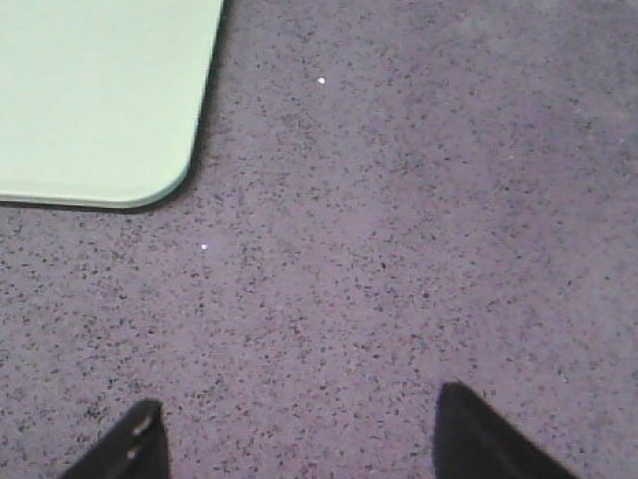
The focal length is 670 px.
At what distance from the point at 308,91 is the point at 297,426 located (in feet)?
0.711

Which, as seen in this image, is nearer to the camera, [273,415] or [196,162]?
[273,415]

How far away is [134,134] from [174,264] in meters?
0.096

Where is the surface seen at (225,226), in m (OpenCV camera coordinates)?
(-0.050, -0.007, 0.360)

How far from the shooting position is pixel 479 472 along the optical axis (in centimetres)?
9.0

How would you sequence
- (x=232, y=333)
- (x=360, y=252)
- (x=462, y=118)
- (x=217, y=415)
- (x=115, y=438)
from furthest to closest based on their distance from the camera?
1. (x=462, y=118)
2. (x=360, y=252)
3. (x=232, y=333)
4. (x=217, y=415)
5. (x=115, y=438)

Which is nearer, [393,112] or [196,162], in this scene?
[196,162]

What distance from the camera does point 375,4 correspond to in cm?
47.8

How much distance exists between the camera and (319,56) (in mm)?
444

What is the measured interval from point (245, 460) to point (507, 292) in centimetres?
15.3

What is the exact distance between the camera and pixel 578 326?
332 millimetres

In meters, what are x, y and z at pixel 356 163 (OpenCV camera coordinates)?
(0.022, -0.044, 0.390)

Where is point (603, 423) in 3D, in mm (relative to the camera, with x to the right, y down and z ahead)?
(125, 81, 303)

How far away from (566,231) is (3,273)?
0.293 metres

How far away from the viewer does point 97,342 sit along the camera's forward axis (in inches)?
12.45

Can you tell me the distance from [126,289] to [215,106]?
0.448 feet

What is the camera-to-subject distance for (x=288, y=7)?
0.473 metres

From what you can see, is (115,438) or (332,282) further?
(332,282)

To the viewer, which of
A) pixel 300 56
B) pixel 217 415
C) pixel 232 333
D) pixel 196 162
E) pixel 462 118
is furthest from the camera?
pixel 300 56

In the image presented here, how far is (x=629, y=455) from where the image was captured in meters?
0.295

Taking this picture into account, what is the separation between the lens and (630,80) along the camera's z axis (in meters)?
0.438

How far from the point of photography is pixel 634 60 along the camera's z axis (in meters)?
0.449

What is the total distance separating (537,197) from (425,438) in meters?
0.157
